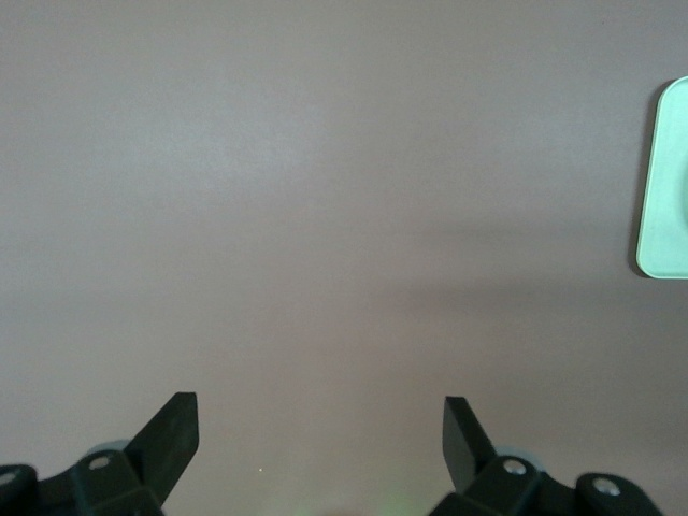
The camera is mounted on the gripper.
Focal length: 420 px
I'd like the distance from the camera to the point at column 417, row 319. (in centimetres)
It's 60.7 cm away.
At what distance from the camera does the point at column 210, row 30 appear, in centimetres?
54.6 cm or so.
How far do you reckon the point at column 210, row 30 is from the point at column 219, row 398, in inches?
Straight line: 20.6 in.
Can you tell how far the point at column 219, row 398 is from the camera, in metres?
0.638 m, roughly.
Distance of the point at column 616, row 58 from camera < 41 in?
yes
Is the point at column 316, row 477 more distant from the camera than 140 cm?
no
